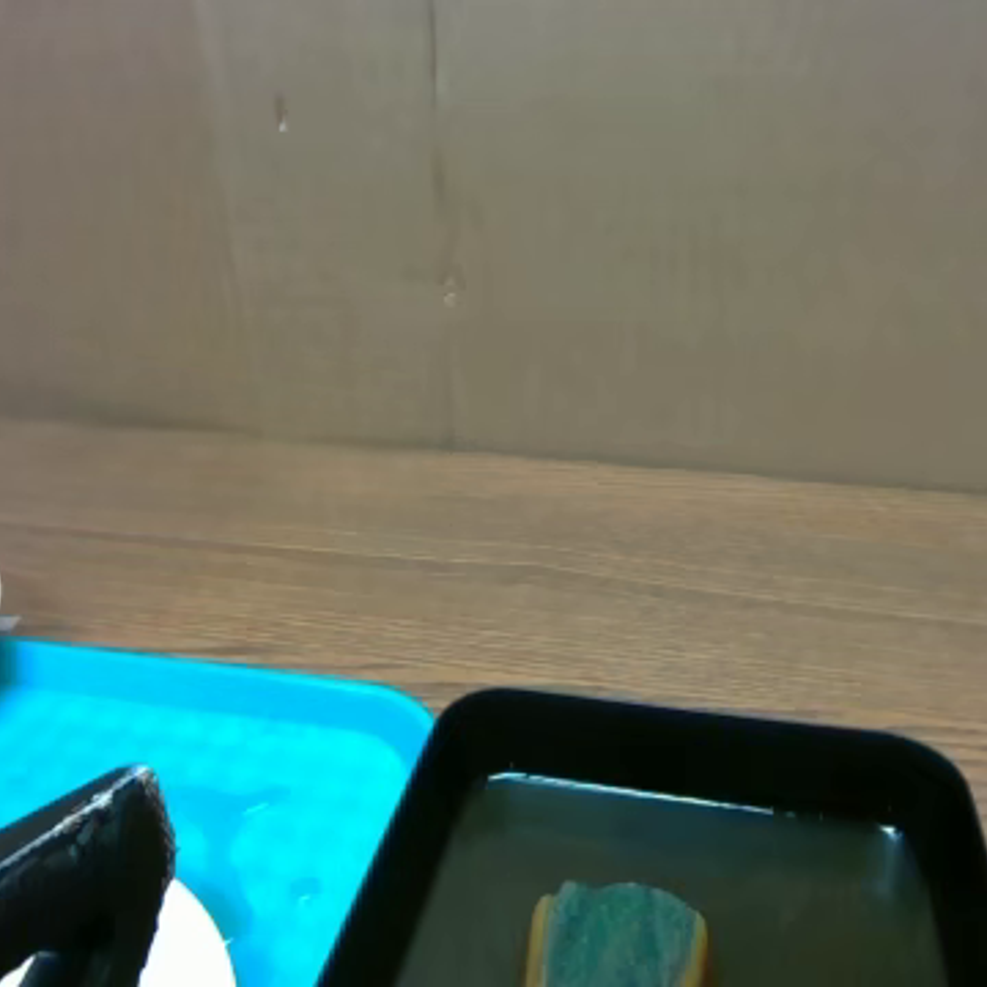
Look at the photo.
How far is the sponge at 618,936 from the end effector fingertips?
18.6 centimetres

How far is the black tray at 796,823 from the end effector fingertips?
26.5 centimetres

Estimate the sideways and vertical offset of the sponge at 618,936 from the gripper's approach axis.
0.8 centimetres right / 15.2 centimetres down

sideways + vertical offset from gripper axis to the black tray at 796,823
7.6 centimetres right / 18.0 centimetres down

